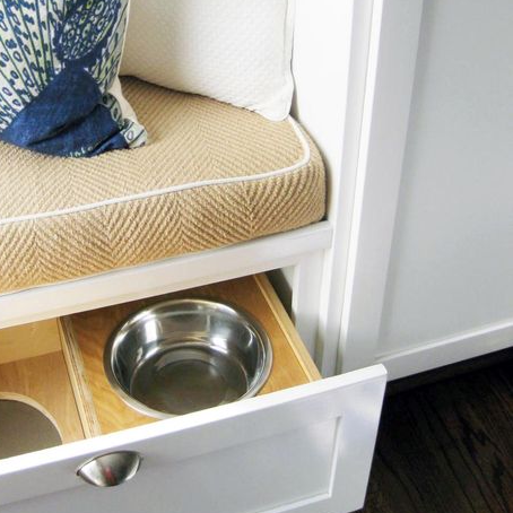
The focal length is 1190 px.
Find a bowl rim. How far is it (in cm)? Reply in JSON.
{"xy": [173, 304], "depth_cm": 175.3}
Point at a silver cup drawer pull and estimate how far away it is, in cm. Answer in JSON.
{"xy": [110, 469], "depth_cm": 138.6}
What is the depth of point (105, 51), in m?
1.580
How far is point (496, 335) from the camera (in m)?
1.832
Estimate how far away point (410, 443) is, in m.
1.788
